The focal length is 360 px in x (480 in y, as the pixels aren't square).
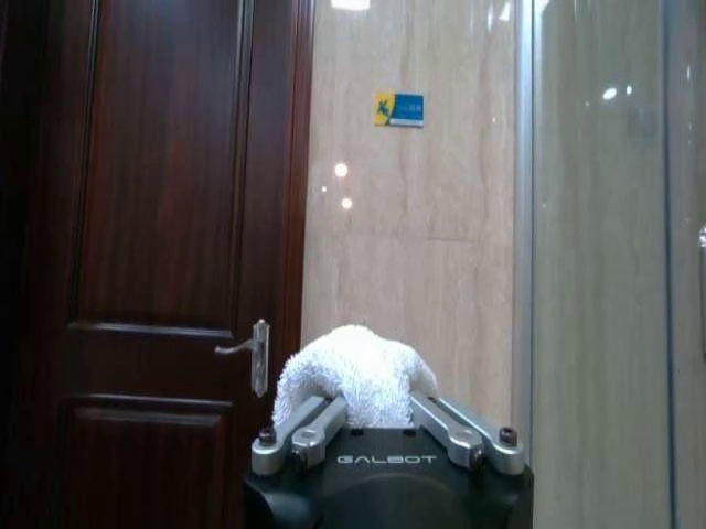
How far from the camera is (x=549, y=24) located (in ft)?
2.79

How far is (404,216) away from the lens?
2.771 ft

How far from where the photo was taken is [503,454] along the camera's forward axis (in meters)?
0.13

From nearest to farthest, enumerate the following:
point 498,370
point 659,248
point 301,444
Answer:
1. point 301,444
2. point 659,248
3. point 498,370

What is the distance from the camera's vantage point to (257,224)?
3.086ft

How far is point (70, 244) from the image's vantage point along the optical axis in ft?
3.06

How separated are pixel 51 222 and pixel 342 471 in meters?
1.14

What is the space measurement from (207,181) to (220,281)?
0.669 feet

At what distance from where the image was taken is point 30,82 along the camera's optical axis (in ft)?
3.06

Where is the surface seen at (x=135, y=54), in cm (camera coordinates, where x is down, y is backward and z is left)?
(-44.0, -97.5, 60.6)

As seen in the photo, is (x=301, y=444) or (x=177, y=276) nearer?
(x=301, y=444)

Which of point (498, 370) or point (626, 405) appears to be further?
point (498, 370)

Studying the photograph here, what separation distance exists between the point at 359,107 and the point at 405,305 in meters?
0.37

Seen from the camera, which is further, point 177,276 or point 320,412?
point 177,276

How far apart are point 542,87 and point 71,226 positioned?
1207 mm

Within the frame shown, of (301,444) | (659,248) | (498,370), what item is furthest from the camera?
(498,370)

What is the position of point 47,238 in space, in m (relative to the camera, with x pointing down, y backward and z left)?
(-0.060, -0.932, 0.807)

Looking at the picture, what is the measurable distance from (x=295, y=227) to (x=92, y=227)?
0.56m

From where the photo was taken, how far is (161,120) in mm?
962

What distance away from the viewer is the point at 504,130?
2.821ft

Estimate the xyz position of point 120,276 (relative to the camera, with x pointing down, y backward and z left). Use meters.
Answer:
(0.012, -0.930, 0.616)

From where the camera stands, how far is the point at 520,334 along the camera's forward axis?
0.79m

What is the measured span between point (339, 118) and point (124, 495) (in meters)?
0.88
